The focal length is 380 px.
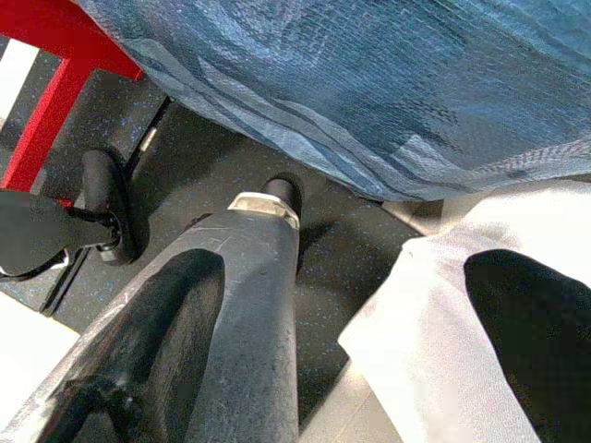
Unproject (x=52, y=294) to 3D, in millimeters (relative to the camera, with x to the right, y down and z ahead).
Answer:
(-414, 130, 629)

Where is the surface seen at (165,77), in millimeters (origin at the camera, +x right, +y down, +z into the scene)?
(-99, -107, 282)

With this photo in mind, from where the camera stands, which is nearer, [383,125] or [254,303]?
[254,303]

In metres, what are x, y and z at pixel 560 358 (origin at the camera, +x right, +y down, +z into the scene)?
(0.048, 0.025, 0.067)

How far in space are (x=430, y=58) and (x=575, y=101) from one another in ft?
0.149

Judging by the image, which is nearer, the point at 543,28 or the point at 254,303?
the point at 543,28

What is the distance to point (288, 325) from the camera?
0.132 meters

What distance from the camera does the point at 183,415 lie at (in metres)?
0.073

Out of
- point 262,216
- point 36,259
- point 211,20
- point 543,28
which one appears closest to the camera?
point 543,28

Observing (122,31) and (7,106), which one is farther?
(7,106)

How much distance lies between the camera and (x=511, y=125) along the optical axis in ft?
0.455

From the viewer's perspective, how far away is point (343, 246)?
598 millimetres

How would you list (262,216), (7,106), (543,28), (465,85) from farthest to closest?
(7,106) > (262,216) > (465,85) > (543,28)

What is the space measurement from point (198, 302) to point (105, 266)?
2.034ft

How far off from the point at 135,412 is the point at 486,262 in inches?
3.27

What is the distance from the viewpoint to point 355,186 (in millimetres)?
340

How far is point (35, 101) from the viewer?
552 millimetres

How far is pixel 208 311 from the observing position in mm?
86

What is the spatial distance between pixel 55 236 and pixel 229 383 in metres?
0.383

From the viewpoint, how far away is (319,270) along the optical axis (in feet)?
1.991

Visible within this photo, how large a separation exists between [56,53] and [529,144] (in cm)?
46.1

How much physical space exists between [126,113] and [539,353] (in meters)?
0.605

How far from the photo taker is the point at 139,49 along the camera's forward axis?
25.2 cm
